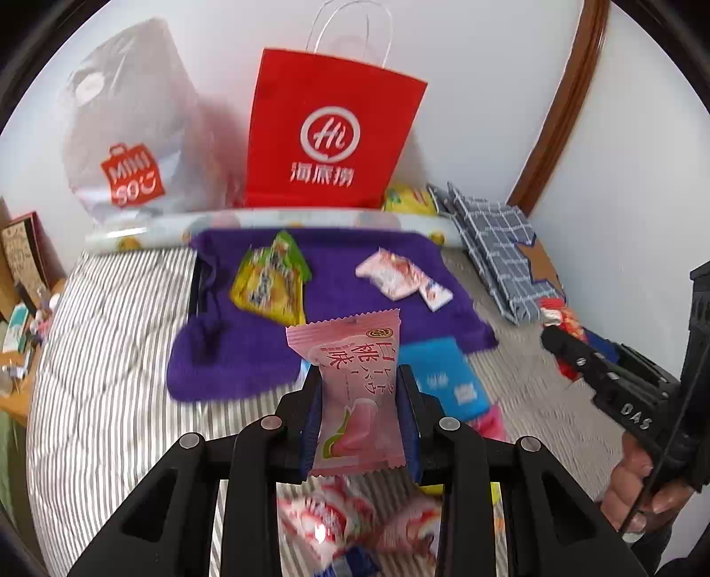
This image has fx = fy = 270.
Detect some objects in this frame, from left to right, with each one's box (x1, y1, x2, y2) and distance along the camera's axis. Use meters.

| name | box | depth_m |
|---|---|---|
| rolled patterned sheet | [85, 208, 463, 254] | 0.293 |
| purple cloth | [166, 229, 497, 401] | 0.243 |
| yellow snack package | [230, 231, 311, 326] | 0.253 |
| red paper bag | [245, 49, 426, 208] | 0.322 |
| red and white package | [277, 477, 374, 574] | 0.145 |
| yellow snack package | [383, 185, 437, 216] | 0.484 |
| blue snack package | [398, 337, 490, 422] | 0.228 |
| gray plaid cloth | [428, 182, 565, 325] | 0.501 |

